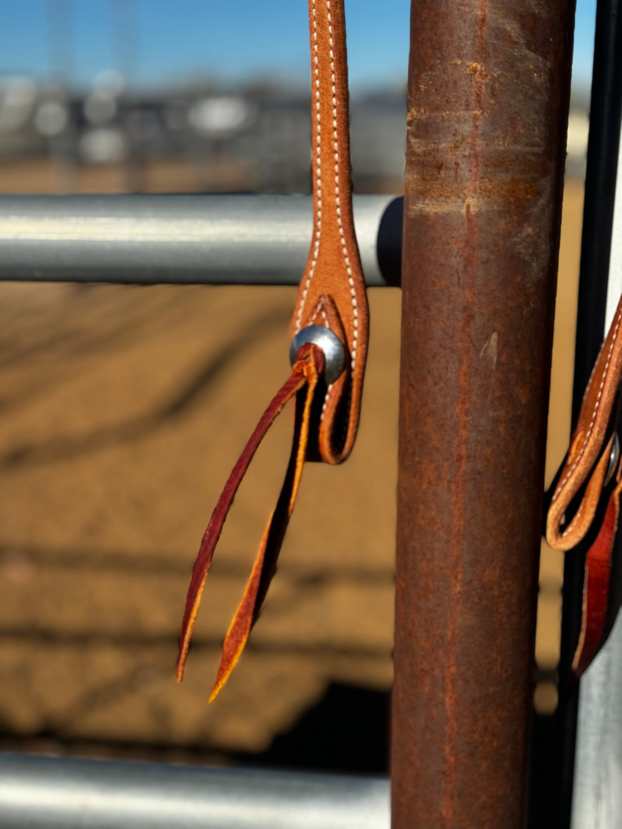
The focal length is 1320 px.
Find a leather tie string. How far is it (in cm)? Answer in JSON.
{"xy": [275, 525], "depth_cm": 58.5}
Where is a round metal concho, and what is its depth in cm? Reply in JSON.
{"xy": [326, 347], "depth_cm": 57.7}
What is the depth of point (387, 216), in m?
0.59
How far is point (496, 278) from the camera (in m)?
0.51
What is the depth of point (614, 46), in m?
0.56
